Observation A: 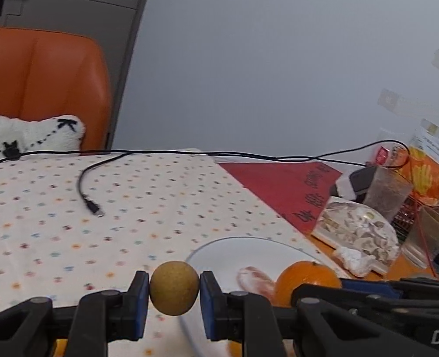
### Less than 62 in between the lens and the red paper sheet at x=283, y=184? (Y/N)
Y.

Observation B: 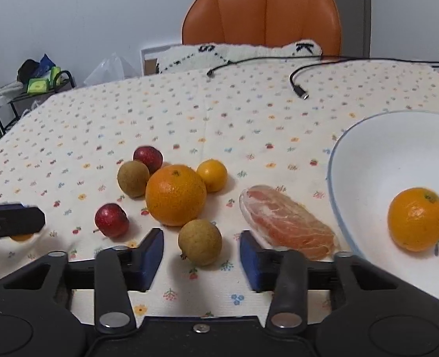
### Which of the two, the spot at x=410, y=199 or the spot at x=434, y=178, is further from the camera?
I think the spot at x=434, y=178.

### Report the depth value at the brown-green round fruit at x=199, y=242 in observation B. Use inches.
It's about 6.4 in away.

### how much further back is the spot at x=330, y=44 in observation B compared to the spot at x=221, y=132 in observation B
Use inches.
14.3 in behind.

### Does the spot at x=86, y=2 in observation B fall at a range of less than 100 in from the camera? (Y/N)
Y.

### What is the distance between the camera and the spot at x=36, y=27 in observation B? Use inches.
The spot at x=36, y=27 in observation B sits about 56.5 in away.

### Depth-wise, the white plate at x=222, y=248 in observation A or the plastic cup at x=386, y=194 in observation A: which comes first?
The white plate is in front.

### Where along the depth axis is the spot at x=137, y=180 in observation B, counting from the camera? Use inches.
About 8.6 in from the camera.

